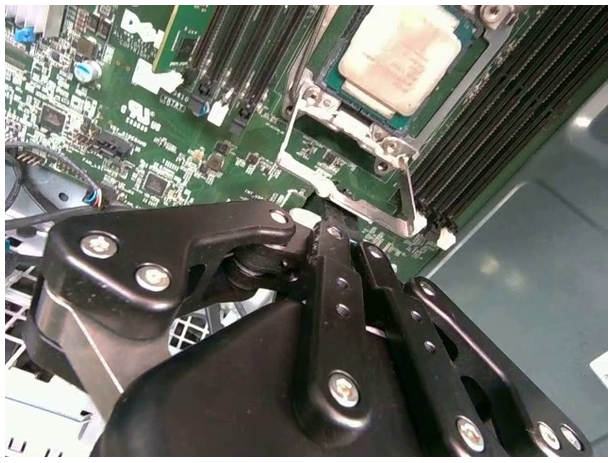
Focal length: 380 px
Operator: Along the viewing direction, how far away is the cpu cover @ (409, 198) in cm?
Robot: about 19.3 cm
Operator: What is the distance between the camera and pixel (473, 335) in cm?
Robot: about 10.5 cm
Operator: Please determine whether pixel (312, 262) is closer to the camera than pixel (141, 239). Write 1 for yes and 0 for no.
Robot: 0
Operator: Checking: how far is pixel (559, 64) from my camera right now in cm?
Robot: about 16.9 cm
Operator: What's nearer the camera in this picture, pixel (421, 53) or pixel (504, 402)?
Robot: pixel (504, 402)
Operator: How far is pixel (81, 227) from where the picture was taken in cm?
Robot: about 7.1 cm
